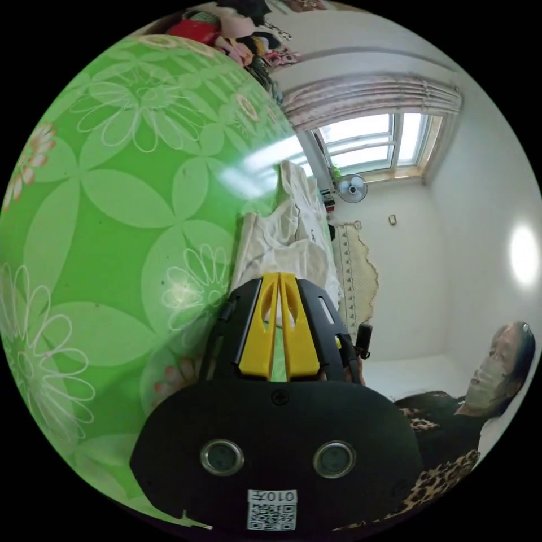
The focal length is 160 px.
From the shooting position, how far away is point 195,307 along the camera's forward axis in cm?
9.2

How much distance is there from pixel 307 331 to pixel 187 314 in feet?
0.228

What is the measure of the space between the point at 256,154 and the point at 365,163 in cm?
282.4

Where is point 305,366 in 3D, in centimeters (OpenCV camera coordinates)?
(1.4, 3.9, 6.2)

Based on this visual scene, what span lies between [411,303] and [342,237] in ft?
5.016

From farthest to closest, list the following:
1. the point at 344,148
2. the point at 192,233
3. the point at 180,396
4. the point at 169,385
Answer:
the point at 344,148 → the point at 192,233 → the point at 169,385 → the point at 180,396

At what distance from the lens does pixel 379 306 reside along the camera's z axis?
2102 millimetres

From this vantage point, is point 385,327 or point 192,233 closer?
point 192,233

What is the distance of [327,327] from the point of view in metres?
0.078

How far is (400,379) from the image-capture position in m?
1.446

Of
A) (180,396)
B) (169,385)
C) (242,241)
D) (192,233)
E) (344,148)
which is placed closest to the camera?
(180,396)

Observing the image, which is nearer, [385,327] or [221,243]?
[221,243]

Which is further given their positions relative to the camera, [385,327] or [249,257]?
[385,327]

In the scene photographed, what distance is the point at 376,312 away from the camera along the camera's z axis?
211.0 cm

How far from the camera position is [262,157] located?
193 mm

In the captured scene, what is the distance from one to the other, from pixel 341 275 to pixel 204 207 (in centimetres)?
239.1

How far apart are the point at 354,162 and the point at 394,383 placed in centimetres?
323.2

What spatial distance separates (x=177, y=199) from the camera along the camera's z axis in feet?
0.276

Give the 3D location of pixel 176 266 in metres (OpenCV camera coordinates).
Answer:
(-0.056, -0.006, 0.084)

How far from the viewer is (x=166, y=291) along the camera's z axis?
7.6 cm

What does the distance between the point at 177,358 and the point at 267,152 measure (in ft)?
0.931

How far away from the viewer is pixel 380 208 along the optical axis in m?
2.132

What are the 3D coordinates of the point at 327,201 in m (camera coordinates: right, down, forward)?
(0.920, -1.267, 2.438)
